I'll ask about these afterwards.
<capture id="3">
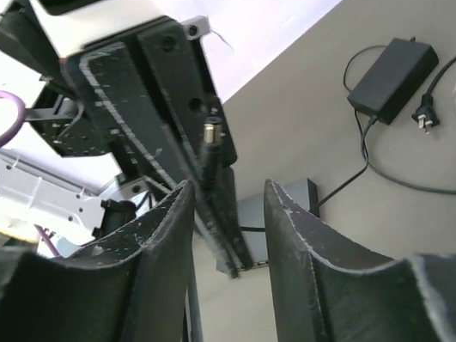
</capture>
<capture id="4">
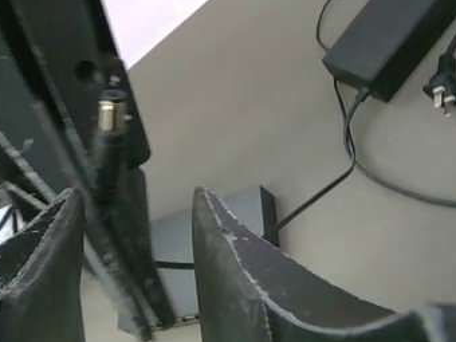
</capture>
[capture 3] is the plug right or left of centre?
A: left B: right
B

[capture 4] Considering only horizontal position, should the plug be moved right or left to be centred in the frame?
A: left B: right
A

